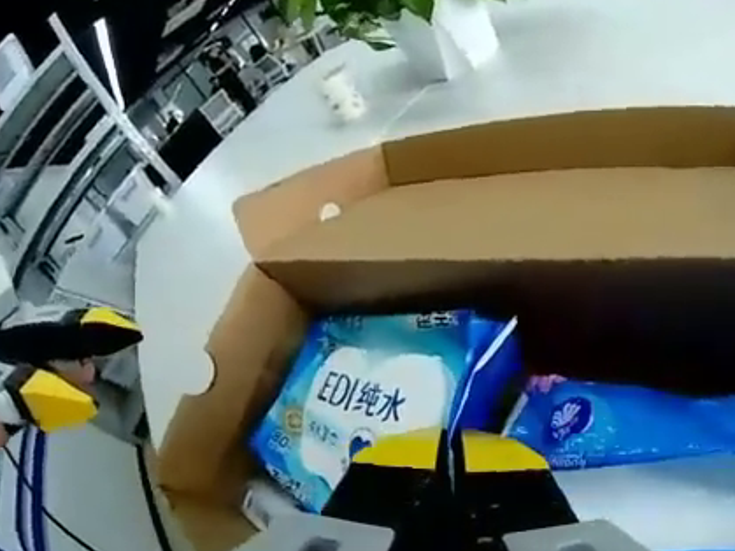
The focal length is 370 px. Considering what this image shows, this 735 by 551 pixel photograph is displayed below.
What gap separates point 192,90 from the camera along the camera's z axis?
4.80 meters

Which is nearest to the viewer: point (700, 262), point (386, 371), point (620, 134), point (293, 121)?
point (700, 262)

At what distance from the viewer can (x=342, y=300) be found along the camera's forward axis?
205 millimetres

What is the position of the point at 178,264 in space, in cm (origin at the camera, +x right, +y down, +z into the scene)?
(-37.8, -1.7, 66.7)

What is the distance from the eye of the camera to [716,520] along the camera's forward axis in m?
0.08

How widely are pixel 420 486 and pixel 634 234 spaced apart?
0.11 metres

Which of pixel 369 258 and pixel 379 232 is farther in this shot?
pixel 379 232

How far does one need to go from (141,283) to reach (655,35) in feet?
3.58

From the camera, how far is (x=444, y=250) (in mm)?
145

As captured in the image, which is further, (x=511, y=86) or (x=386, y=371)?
(x=511, y=86)

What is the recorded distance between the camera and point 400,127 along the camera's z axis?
1.496ft

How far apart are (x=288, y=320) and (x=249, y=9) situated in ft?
20.61

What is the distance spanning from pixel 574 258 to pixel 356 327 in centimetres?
11.2

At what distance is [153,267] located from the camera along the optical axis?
2.608ft

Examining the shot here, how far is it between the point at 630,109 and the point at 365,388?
22.5 centimetres

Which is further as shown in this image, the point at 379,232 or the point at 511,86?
the point at 511,86

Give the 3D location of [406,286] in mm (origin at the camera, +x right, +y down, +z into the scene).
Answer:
(17, 5, 163)

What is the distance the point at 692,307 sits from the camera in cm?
8.9

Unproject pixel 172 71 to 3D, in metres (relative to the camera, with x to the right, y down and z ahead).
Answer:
(-3.254, -3.034, 4.621)

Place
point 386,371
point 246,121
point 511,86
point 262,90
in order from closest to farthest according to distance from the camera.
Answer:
point 386,371
point 511,86
point 246,121
point 262,90

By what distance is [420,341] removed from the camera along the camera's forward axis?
0.15 meters

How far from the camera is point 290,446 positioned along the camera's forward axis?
179mm

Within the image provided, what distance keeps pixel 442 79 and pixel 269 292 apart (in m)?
0.42
